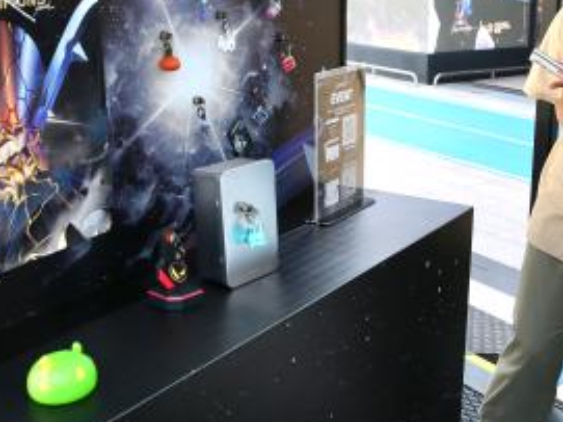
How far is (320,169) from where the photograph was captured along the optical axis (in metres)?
1.66

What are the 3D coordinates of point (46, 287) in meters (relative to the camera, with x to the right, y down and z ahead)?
(-0.34, 0.11, 1.27)

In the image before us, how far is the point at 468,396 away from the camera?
8.99 feet

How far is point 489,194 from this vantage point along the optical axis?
514 centimetres

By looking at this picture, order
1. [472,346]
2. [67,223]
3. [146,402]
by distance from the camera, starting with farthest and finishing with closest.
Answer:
[472,346] → [67,223] → [146,402]

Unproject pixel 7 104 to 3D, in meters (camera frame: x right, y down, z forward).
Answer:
(-0.36, -0.14, 1.14)

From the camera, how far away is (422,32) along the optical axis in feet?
28.8

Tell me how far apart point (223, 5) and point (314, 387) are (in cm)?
66

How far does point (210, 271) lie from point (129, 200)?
172 mm

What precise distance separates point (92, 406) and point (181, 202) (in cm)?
52

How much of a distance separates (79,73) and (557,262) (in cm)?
120

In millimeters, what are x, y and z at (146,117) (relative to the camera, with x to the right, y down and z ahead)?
(-216, -150, 1390)

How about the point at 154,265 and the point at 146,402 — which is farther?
the point at 154,265

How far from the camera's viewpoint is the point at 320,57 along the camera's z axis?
177 cm

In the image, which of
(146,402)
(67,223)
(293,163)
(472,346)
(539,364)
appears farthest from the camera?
(472,346)

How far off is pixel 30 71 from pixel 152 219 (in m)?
0.36

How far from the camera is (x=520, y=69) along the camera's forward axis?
9.55m

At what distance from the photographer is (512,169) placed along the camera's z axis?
18.8ft

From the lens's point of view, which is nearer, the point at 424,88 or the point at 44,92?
the point at 44,92

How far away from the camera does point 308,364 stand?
138 centimetres

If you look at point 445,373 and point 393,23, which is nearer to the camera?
point 445,373

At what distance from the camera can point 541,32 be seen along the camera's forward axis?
2.40 meters

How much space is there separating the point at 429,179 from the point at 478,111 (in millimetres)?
2451
